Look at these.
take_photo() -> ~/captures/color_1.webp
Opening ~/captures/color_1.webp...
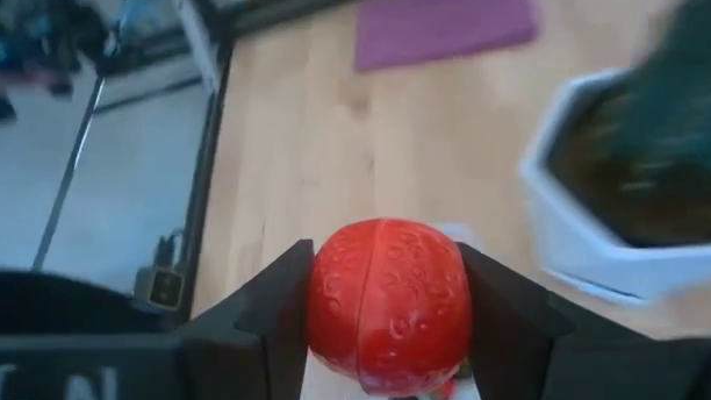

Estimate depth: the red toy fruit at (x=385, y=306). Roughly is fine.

8 centimetres

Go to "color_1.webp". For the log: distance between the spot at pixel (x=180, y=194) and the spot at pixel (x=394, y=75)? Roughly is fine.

35 centimetres

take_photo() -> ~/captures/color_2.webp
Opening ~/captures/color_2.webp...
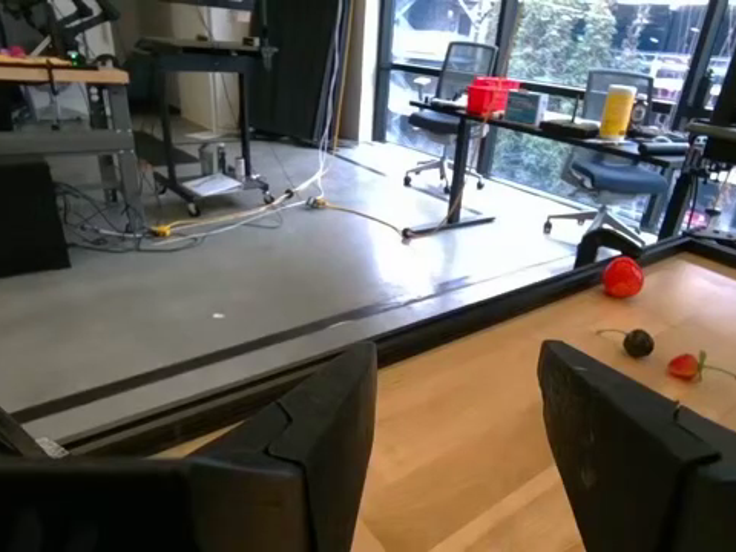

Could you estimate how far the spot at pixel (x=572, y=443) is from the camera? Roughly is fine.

8 centimetres

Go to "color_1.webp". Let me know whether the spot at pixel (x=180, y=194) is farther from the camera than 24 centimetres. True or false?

true

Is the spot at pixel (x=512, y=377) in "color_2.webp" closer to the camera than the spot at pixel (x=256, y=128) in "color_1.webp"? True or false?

true

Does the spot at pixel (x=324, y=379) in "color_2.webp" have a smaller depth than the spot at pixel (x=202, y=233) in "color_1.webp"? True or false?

true

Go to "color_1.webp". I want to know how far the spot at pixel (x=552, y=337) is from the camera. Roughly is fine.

6 centimetres

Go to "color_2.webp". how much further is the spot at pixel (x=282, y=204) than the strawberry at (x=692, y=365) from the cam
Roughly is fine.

253 centimetres

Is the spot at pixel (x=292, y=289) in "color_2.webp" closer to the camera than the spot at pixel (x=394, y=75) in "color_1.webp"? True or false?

false

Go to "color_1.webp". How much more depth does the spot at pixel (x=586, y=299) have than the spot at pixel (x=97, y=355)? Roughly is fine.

29 centimetres

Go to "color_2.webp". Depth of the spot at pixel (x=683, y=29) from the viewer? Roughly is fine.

256 centimetres

